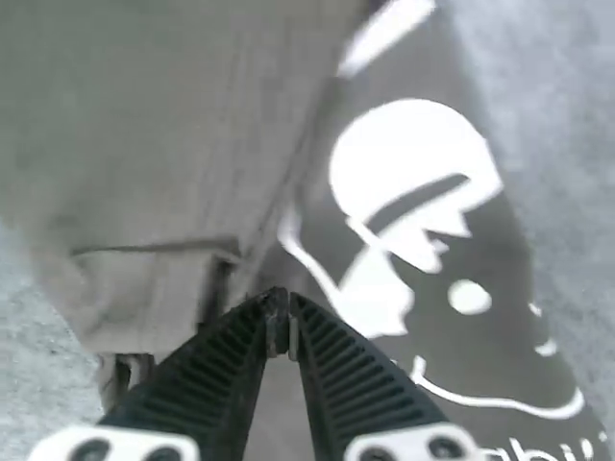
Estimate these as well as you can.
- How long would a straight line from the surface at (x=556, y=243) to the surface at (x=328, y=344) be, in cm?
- Approximately 8cm.
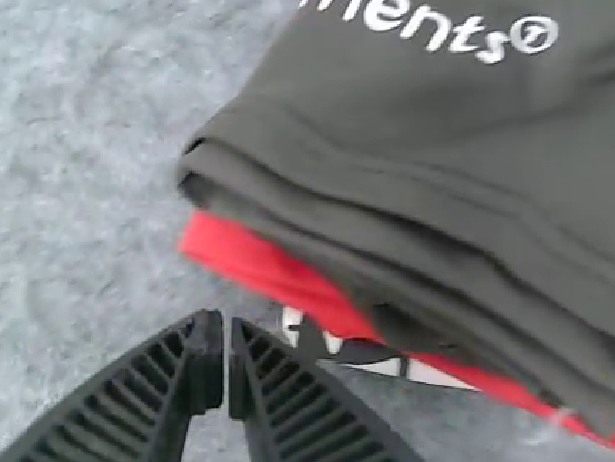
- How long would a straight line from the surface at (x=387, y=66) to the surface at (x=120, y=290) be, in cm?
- Approximately 12cm.
